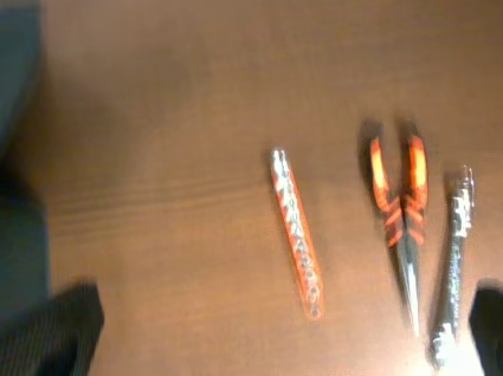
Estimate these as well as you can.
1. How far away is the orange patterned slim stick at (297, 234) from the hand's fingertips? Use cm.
25.2
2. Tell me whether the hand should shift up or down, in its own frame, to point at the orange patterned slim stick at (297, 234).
down
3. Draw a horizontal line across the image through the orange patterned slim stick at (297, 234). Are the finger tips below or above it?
below
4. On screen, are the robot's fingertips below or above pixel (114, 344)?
above
